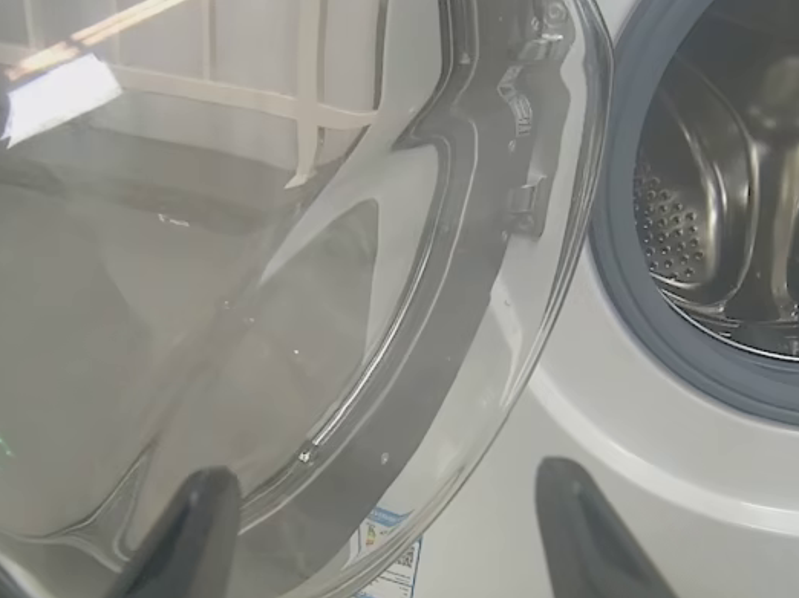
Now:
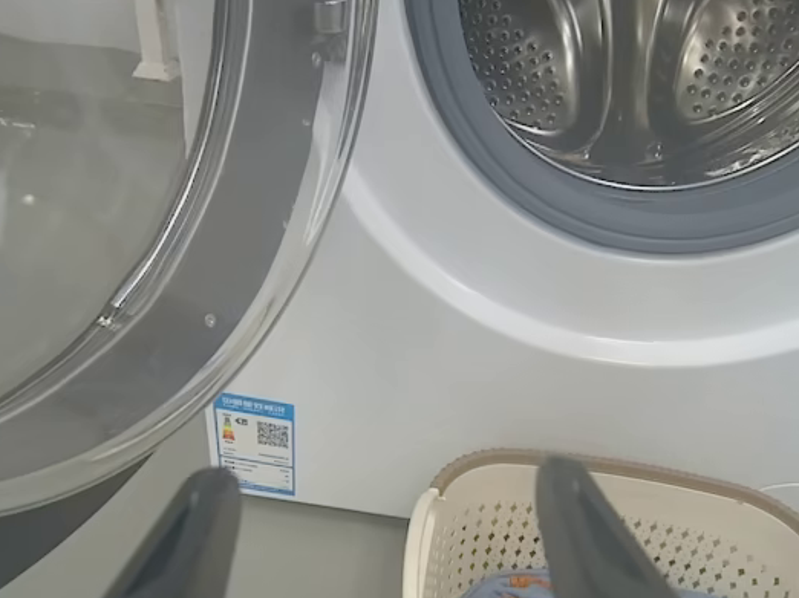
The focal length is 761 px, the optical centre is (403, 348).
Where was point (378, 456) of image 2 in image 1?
[499, 587]
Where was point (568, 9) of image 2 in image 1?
[715, 175]
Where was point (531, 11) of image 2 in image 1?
[678, 173]
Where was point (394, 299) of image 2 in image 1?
[537, 440]
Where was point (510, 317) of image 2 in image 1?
[649, 470]
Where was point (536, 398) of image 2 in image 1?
[667, 552]
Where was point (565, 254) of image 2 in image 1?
[711, 416]
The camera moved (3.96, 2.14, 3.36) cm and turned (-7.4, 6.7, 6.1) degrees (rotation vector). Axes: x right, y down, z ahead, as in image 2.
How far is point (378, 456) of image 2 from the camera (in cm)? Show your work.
In image 1: (499, 587)
Lens distortion: small
Corrected for the turn = (499, 587) rotated by (7.4, -6.7, -6.1) degrees = (427, 475)
Shift in x = 427 - 378 = 49 px
Pixels from centre = 427 - 403 = 24 px
Depth = (focal length * move right - pixels from centre * move ahead) / shift = (761 * 3.96 - 24 * 3.36) / 49 = (3013.56 - 80.64) / 49 = 2932.92 / 49 = 59.9 cm
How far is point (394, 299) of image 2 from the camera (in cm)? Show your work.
In image 1: (537, 440)
Lens distortion: small
Corrected for the turn = (537, 440) rotated by (7.4, -6.7, -6.1) degrees = (450, 331)
Shift in x = 450 - 394 = 56 px
Pixels from centre = 450 - 403 = 47 px
Depth = (focal length * move right - pixels from centre * move ahead) / shift = (761 * 3.96 - 47 * 3.36) / 56 = (3013.56 - 157.92) / 56 = 2855.64 / 56 = 51.0 cm
